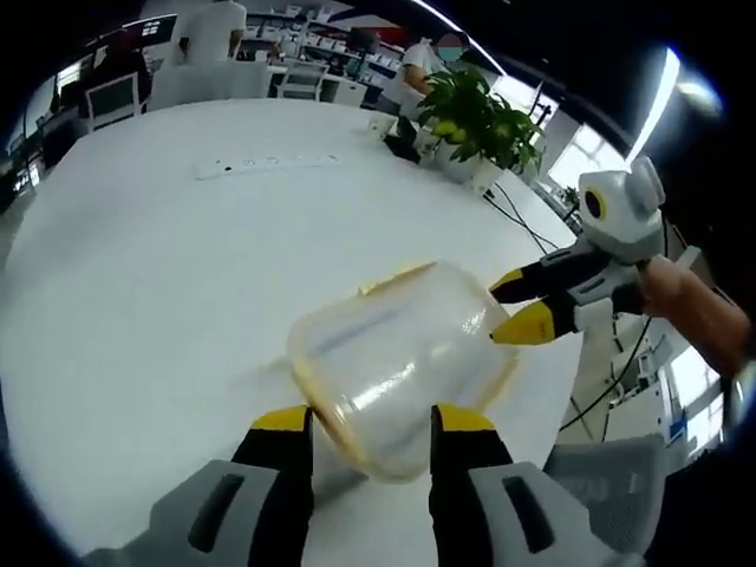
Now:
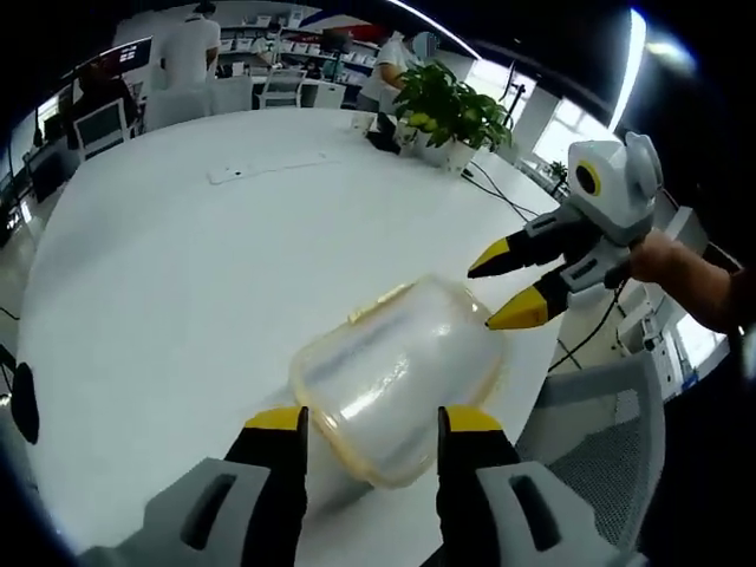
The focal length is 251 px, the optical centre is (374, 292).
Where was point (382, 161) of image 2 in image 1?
[398, 169]
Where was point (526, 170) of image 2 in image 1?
[540, 193]
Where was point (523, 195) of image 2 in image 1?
[545, 225]
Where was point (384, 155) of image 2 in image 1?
[402, 162]
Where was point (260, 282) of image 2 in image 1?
[230, 324]
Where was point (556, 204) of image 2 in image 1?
[573, 237]
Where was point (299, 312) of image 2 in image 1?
[276, 373]
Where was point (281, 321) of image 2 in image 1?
[252, 384]
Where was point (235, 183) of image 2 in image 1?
[224, 180]
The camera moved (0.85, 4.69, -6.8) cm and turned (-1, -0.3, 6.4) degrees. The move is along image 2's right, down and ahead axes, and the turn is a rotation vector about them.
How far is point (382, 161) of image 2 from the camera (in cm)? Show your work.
Same point in image 1: (398, 169)
Lens distortion: too large to triangulate
Depth ≈ 57.8 cm
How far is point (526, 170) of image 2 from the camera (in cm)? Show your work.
Same point in image 1: (540, 193)
Lens distortion: too large to triangulate
Depth ≈ 243.1 cm
